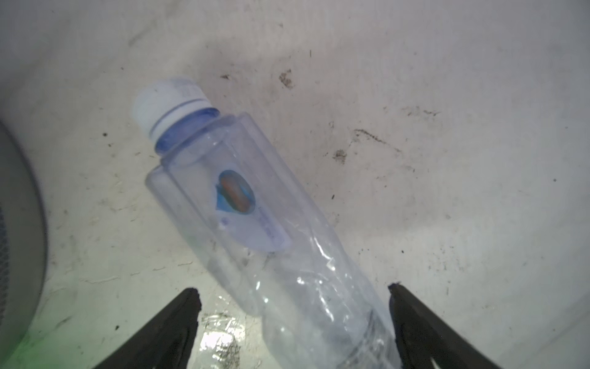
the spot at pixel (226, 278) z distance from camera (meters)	0.13
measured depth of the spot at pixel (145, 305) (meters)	0.13
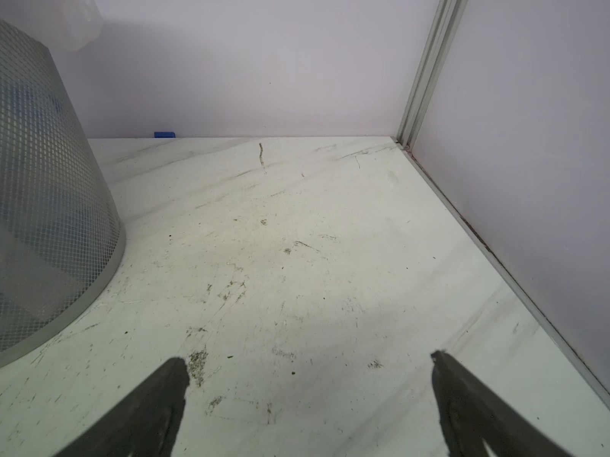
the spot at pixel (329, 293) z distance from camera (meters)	0.28
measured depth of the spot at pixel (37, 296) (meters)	0.20
